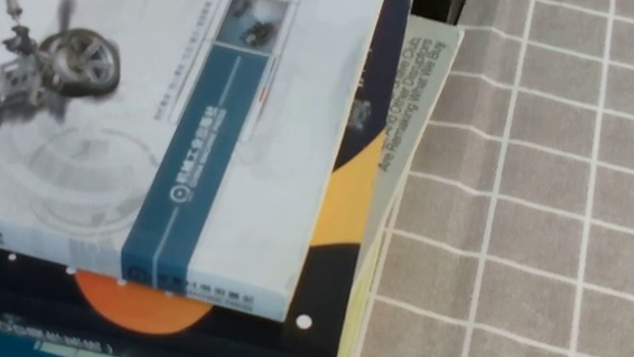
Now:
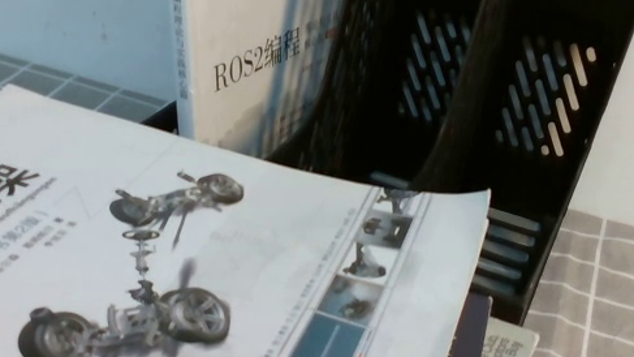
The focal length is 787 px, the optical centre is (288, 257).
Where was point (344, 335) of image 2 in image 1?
[246, 68]
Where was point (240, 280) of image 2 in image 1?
[127, 13]
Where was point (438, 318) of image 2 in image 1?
[347, 34]
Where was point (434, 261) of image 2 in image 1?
out of view
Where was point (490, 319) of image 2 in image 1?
[410, 22]
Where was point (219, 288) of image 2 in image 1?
[105, 26]
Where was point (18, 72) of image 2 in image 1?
out of view
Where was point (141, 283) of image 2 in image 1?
[15, 30]
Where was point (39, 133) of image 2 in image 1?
out of view
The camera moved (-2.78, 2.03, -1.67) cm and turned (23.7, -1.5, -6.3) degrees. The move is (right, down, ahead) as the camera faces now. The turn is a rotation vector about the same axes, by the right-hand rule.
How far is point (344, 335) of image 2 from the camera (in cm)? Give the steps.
Match in image 1: (246, 68)
Lens distortion: small
Without the rotation = (246, 68) rotated by (-23.7, 1.5, 6.3) degrees = (270, 396)
Disparity in x = 270 - 344 = -74 px
Pixels from centre = 270 - 288 = -18 px
Depth = (focal length * move right - pixels from centre * move ahead) / disparity = (787 * (-2.78) - (-18) * (-1.67)) / (-74) = (-2187.86 - 30.06) / (-74) = -2217.92 / (-74) = 30.0 cm
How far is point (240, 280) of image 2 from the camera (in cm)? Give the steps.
Match in image 1: (127, 13)
Lens distortion: small
Without the rotation = (127, 13) rotated by (-23.7, 1.5, 6.3) degrees = (164, 332)
Disparity in x = 164 - 240 = -76 px
Pixels from centre = 164 - 288 = -124 px
Depth = (focal length * move right - pixels from centre * move ahead) / disparity = (787 * (-2.78) - (-124) * (-1.67)) / (-76) = (-2187.86 - 207.08) / (-76) = -2394.94 / (-76) = 31.5 cm
